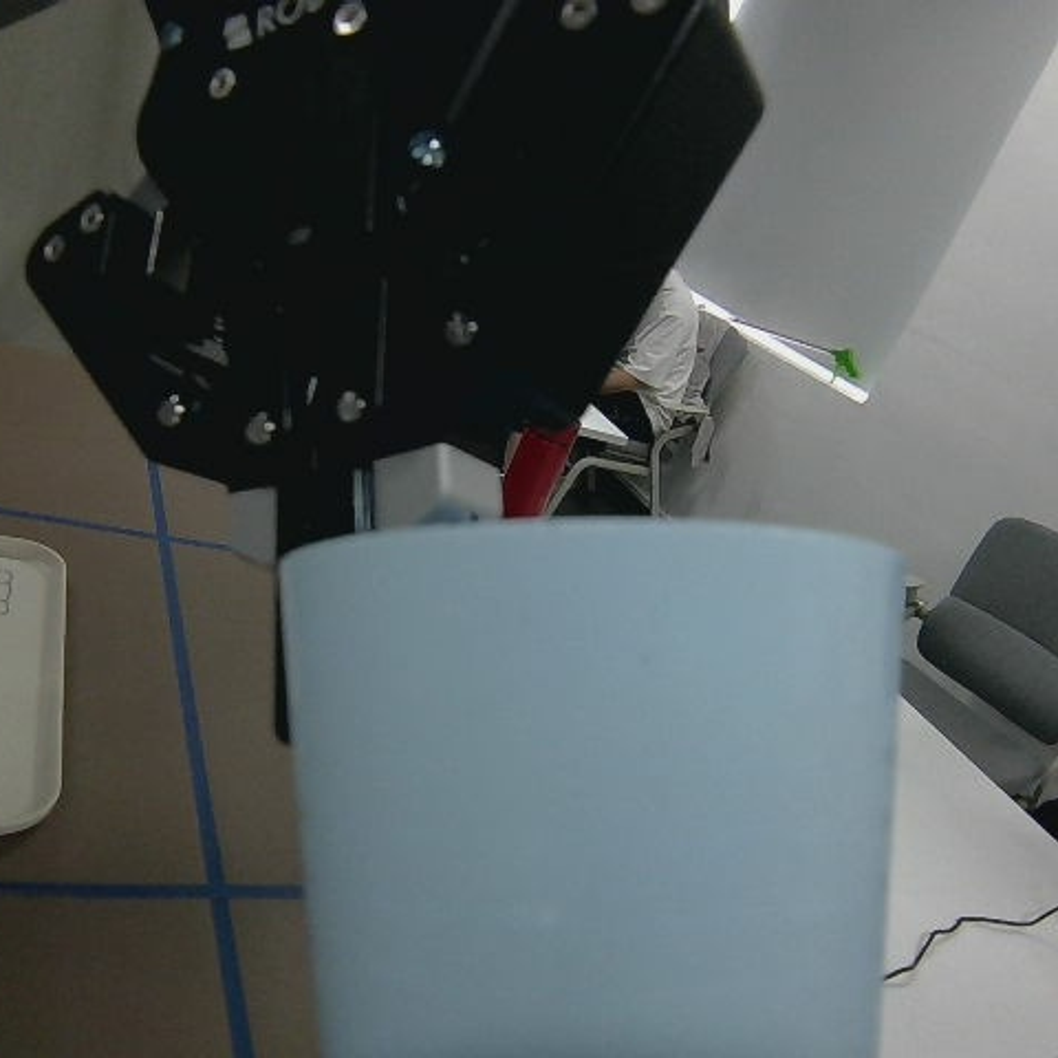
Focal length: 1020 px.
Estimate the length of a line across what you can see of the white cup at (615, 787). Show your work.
Actual span ≈ 7.2 cm
Endpoints: (300, 787), (891, 787)
Apparent span = 891 - 300 = 591 px
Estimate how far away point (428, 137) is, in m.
0.158
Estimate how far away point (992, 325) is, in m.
2.853
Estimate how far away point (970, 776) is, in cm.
132.9
